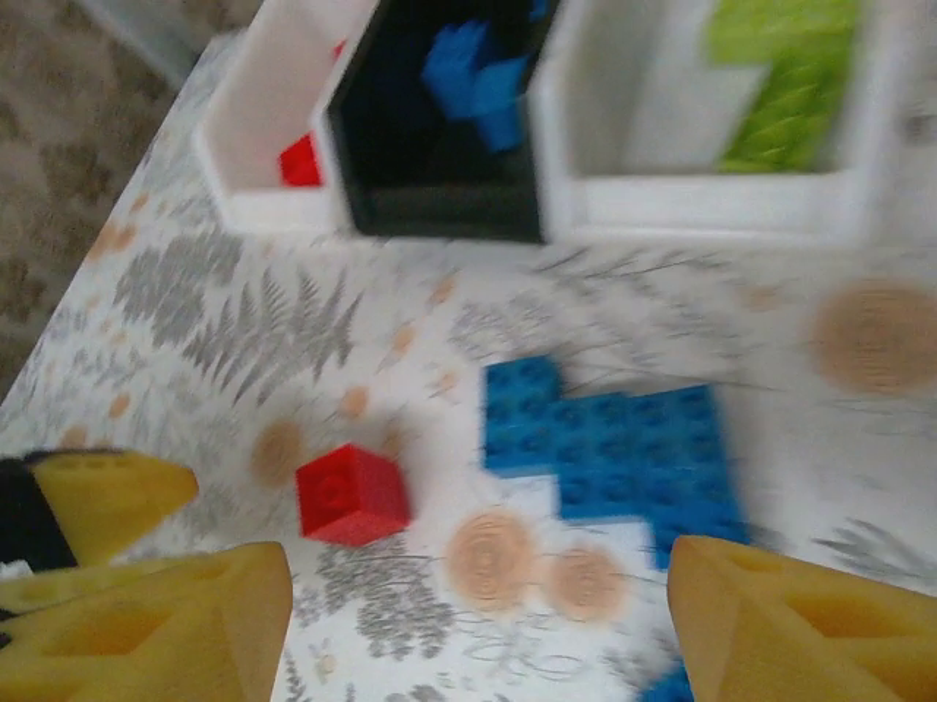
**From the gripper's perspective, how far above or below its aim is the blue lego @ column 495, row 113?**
up by 0.058 meters

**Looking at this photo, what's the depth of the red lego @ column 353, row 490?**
0.241 meters

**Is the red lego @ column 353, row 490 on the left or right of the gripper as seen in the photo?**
left

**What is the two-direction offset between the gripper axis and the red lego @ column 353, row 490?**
left by 0.051 meters, then down by 0.084 meters

